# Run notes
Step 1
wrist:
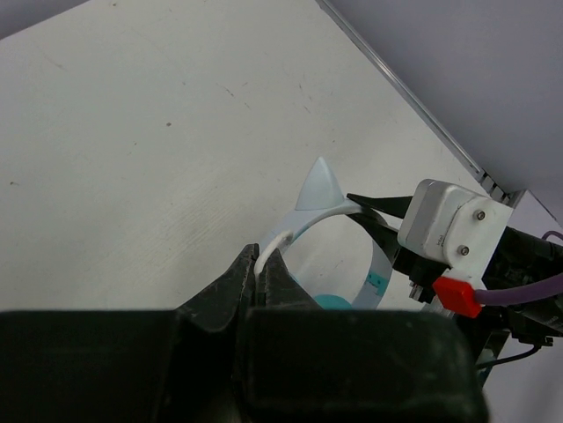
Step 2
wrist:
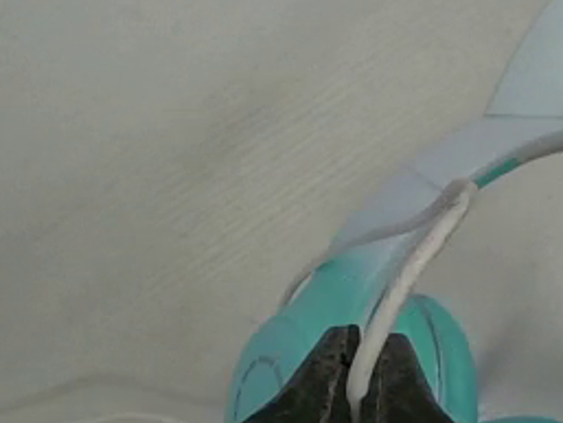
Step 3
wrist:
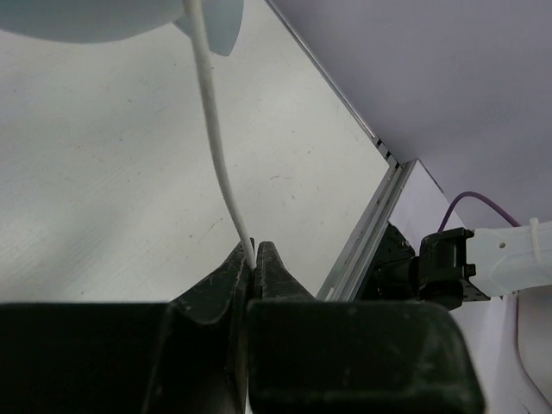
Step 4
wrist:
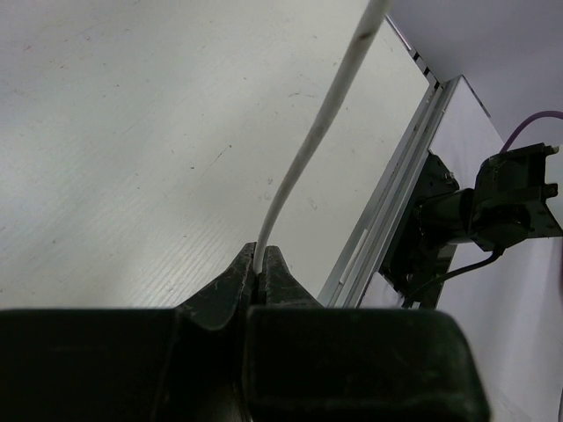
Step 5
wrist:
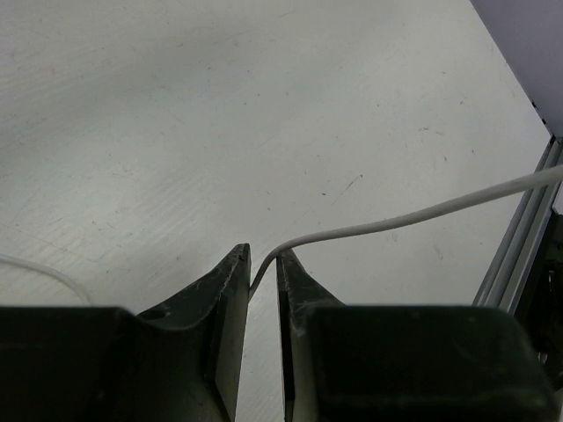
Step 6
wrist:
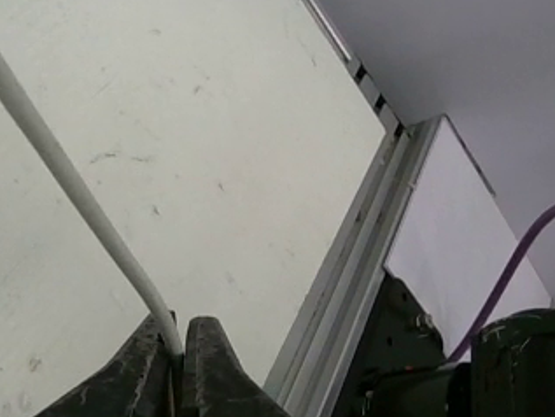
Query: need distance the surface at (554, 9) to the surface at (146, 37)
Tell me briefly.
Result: About 31.8 centimeters apart.
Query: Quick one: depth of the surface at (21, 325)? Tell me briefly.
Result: Roughly 25.9 centimeters from the viewpoint.
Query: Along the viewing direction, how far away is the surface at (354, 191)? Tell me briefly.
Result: Looks like 47.7 centimeters.
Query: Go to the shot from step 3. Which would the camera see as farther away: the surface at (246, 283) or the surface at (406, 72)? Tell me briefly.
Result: Looks like the surface at (406, 72).
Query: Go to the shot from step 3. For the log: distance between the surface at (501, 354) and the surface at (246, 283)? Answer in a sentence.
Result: I get 77.2 centimeters.
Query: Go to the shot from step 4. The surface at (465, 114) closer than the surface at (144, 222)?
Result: No.
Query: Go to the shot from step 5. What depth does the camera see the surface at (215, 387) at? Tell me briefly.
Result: Somewhere near 7.0 centimeters.
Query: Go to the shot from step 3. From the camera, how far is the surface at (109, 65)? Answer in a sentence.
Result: I'd estimate 35.3 centimeters.
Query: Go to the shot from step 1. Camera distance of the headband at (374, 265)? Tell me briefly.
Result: About 39.6 centimeters from the camera.
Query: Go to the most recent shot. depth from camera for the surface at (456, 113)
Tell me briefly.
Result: Roughly 60.4 centimeters from the viewpoint.
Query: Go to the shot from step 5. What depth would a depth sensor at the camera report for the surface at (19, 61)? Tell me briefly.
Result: Maybe 16.8 centimeters.
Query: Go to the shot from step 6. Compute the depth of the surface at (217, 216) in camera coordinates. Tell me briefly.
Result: Around 36.4 centimeters.
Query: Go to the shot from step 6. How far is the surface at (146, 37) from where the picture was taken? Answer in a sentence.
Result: I'd say 36.1 centimeters.
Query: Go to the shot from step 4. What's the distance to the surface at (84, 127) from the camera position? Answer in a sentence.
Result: It's 24.1 centimeters away.
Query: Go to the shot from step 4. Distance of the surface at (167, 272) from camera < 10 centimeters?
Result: No.
